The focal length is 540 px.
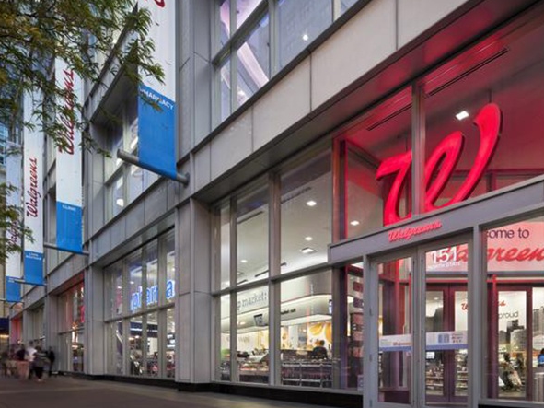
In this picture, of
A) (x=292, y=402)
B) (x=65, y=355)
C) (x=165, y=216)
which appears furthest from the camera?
(x=65, y=355)

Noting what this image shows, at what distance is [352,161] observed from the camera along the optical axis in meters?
10.8

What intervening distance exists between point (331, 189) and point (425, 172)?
2.53 m

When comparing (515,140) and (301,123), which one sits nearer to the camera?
(515,140)

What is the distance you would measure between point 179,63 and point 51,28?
8.34 meters

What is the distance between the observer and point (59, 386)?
19828 mm

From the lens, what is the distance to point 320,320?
1115 cm

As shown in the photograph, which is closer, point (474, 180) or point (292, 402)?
point (474, 180)

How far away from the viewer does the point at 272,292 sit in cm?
1265

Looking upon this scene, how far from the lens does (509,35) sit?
25.0ft

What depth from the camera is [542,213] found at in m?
6.99

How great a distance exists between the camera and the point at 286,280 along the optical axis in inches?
487

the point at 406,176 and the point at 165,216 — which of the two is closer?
the point at 406,176

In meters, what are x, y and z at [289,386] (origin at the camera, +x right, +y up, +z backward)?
(0.38, -3.99, -11.74)

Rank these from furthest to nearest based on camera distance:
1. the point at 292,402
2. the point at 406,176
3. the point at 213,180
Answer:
the point at 213,180
the point at 292,402
the point at 406,176

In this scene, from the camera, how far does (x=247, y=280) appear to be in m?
13.8

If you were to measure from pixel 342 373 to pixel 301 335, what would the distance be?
62.0 inches

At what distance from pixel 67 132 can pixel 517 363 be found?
301 inches

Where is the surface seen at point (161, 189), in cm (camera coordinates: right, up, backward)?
(-357, 48, -1748)

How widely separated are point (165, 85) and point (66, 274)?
773 inches

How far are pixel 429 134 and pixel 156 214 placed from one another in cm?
1093

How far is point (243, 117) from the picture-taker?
513 inches

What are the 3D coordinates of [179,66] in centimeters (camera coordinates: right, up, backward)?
(-273, 407, -1603)
